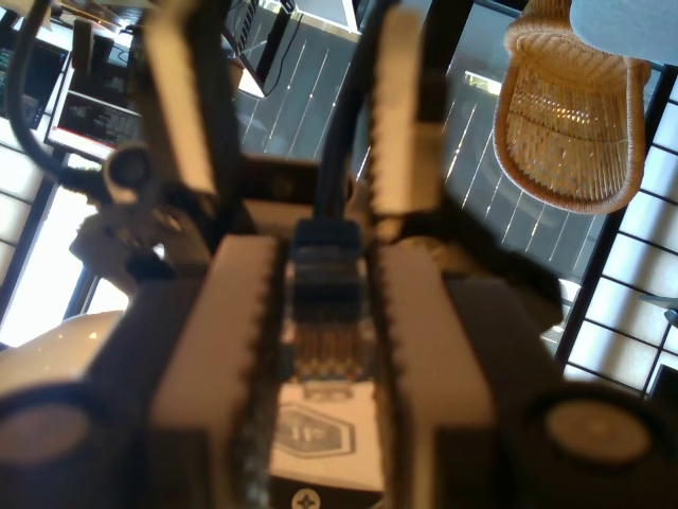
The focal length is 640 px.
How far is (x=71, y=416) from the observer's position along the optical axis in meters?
0.07

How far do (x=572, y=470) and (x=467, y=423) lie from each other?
12mm

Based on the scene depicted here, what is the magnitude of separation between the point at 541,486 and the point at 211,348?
4.4 cm

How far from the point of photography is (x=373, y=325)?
0.10 metres

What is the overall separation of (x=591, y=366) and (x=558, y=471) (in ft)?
8.14

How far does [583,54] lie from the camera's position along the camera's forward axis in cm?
189.5

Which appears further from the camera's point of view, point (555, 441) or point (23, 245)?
point (23, 245)

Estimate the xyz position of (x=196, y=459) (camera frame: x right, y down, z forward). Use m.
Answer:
(-0.015, 0.021, 0.069)

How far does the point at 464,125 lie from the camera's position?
2.68 metres

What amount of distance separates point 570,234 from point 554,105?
0.72m

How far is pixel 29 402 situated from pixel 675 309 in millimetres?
2572

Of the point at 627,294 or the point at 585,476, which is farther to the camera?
the point at 627,294

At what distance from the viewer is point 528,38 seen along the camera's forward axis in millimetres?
1933

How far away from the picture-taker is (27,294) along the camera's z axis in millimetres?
2693

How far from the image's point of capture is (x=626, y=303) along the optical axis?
234.4 centimetres

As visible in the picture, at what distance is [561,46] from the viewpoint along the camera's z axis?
1899 mm

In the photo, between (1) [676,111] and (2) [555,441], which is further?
(1) [676,111]

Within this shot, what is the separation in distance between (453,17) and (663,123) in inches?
36.51

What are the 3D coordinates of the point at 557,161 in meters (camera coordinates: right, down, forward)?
(0.701, -0.307, 2.054)

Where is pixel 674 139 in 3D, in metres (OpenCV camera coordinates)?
(1.205, -0.425, 2.323)

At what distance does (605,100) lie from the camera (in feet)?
6.53
